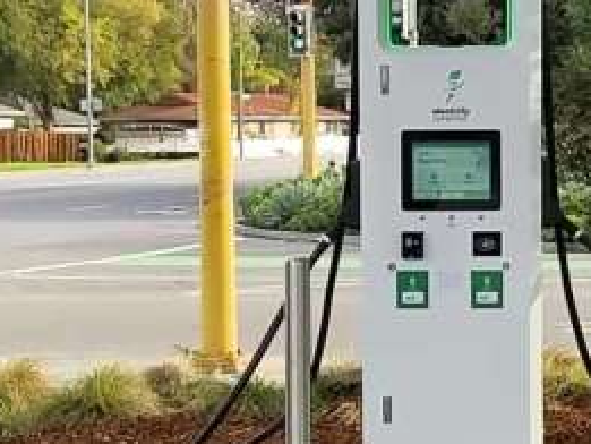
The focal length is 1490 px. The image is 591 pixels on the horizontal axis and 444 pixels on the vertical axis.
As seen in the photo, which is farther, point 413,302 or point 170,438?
point 170,438

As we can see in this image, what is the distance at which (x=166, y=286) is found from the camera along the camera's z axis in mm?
17670

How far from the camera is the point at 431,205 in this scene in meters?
6.52

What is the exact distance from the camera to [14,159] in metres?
71.3

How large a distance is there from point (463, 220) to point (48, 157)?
68023 millimetres

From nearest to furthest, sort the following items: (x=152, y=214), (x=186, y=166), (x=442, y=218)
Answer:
(x=442, y=218), (x=152, y=214), (x=186, y=166)

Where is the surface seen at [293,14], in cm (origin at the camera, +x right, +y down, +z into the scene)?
(-3, -372, 2698)

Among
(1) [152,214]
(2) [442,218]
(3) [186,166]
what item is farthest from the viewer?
(3) [186,166]

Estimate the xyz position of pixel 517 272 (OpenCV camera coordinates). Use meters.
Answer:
(0.97, 0.22, 6.46)

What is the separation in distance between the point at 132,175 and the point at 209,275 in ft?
149

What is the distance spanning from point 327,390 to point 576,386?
4.76ft

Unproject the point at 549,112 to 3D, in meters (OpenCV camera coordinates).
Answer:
(1.14, -0.50, 6.63)

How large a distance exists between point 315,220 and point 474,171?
18074 mm

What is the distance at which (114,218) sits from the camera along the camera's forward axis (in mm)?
30109

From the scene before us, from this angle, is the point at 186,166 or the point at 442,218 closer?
the point at 442,218

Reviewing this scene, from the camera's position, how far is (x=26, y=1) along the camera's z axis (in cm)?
7976

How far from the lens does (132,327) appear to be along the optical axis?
14.1 m

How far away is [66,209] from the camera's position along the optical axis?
33.4 metres

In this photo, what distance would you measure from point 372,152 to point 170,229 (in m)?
20.5

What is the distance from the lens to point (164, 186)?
145 ft

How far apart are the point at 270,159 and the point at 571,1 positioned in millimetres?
68565

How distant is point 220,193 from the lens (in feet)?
31.2
